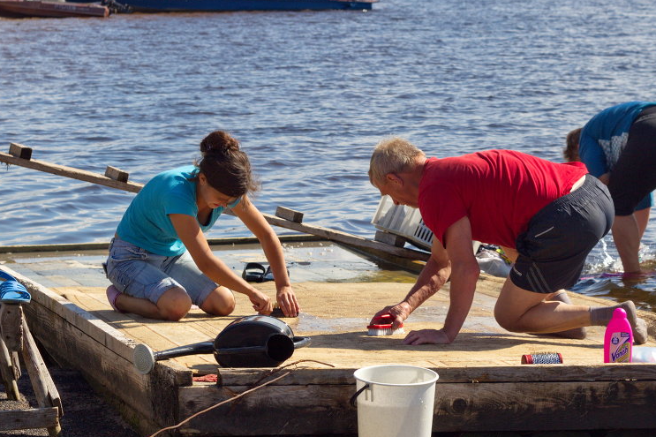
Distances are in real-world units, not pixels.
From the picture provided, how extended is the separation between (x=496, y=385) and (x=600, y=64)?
98.6 feet

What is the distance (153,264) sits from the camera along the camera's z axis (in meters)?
5.82

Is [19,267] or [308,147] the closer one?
[19,267]

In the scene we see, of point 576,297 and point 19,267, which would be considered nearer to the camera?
point 576,297

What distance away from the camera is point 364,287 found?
23.4 ft

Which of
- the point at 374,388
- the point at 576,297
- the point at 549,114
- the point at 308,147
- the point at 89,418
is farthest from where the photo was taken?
the point at 549,114

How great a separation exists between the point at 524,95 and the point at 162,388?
21.8m

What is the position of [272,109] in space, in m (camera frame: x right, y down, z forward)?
(-1.21, -2.38, 23.24)

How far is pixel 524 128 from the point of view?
20.2m

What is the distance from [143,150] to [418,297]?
41.7ft

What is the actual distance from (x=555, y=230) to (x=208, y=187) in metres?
1.79

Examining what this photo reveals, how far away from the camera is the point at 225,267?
18.3 ft

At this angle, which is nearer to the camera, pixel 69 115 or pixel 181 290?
pixel 181 290

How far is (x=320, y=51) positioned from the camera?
3949 cm

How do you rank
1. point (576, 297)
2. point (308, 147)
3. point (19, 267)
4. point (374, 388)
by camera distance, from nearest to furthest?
point (374, 388)
point (576, 297)
point (19, 267)
point (308, 147)

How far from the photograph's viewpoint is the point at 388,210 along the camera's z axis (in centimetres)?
886

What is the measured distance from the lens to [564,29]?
167ft

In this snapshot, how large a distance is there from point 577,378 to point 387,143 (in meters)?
1.46

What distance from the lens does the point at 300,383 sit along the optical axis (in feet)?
15.2

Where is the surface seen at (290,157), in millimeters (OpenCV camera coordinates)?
(-599, -968, 16786)

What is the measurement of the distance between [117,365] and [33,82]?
971 inches

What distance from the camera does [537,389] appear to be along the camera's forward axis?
4806 millimetres

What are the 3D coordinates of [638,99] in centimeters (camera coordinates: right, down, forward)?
(745, -287, 2473)
